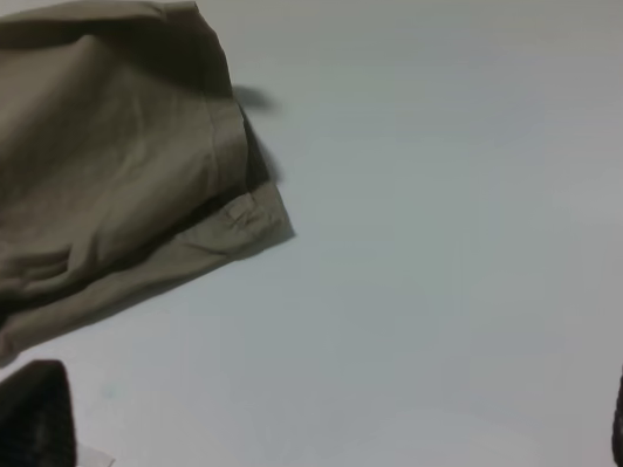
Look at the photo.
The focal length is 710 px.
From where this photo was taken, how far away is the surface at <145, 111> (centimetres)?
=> 53.5 cm or so.
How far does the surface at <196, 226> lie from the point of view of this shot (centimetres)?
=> I'd estimate 48.5 cm.
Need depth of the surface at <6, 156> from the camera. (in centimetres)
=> 47.8 cm from the camera.
